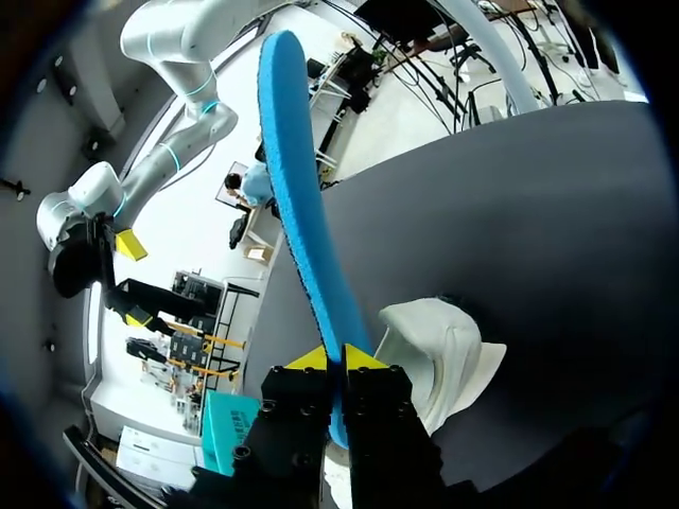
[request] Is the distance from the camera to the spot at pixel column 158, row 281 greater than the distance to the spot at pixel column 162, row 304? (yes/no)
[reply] Yes.
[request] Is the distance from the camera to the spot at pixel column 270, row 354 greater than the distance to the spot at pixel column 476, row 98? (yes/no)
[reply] No.
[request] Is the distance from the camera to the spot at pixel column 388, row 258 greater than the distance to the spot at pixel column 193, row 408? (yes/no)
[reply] No.
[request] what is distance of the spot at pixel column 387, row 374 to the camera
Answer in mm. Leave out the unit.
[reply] 78
